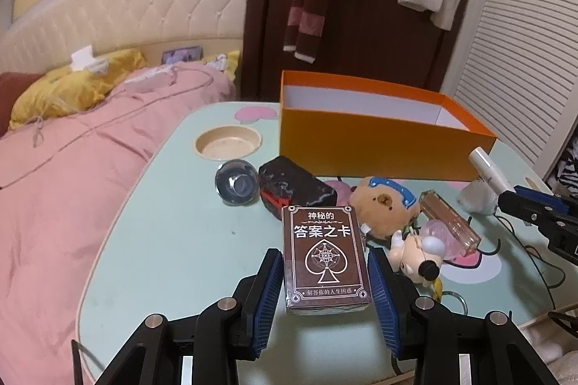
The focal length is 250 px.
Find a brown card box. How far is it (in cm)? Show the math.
Pixel: (326, 276)
Endpoints: (285, 260), (364, 256)
Size in the image = √((364 − 285)² + (260 − 256)²) = 79 px
Actual size ≈ 3.6 cm
Depth = focal length × actual size / size in the image = 250 × 3.6 / 79 = 11.4 cm
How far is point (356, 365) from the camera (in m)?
0.112
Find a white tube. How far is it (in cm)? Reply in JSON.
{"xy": [488, 169], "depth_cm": 17.9}
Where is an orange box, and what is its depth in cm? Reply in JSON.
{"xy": [351, 126], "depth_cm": 19.9}
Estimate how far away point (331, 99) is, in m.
0.304
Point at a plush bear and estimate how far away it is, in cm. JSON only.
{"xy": [386, 206], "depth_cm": 17.2}
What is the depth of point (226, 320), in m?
0.067
